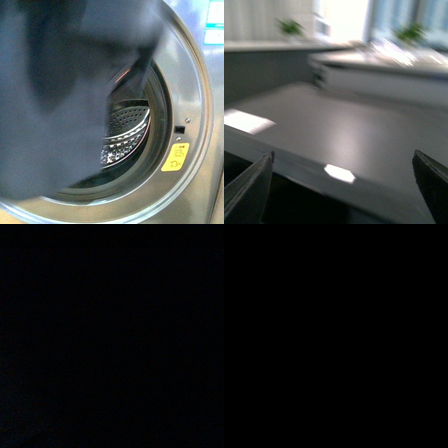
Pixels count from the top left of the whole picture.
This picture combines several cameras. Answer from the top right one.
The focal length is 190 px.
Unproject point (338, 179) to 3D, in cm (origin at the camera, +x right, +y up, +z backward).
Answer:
(0.4, -10.5, -28.7)

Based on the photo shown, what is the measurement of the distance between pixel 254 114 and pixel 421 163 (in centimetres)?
47.9

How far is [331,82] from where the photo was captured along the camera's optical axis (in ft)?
2.673

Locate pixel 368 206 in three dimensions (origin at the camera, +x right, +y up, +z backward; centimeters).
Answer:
(4.3, -12.5, -24.6)

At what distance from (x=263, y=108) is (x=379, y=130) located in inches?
13.31

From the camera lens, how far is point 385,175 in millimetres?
308

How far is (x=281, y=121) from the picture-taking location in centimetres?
46.7

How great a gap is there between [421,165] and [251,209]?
0.081 m

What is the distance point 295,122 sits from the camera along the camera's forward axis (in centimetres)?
47.3

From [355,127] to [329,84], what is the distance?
38.5cm

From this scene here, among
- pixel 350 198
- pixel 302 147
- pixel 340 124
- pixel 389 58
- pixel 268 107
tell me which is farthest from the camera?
pixel 389 58

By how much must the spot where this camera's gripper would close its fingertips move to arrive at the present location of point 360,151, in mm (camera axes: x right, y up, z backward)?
(48, -54, -272)

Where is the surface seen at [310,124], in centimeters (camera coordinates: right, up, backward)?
(-6.6, -3.2, -46.6)

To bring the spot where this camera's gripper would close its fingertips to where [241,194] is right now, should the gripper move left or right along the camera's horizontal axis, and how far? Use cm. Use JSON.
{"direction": "left", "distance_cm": 3.6}

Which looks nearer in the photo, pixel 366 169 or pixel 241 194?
pixel 241 194

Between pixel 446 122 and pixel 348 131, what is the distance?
0.310 m

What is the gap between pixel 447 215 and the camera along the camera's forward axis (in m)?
0.079

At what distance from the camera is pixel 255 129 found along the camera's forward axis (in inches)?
16.13

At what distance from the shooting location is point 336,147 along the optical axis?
37.7 cm

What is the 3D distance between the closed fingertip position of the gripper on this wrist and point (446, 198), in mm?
51

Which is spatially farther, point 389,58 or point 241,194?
point 389,58

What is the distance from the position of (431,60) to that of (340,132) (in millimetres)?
465

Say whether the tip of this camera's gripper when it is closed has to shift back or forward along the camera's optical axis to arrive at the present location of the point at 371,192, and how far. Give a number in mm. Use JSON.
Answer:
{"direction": "forward", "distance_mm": 169}

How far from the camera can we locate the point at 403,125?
0.514 m

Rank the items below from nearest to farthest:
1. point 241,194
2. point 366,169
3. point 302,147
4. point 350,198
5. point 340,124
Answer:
point 241,194 < point 350,198 < point 366,169 < point 302,147 < point 340,124

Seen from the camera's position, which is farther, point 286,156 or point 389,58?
point 389,58

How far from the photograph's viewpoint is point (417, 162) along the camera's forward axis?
0.323 feet
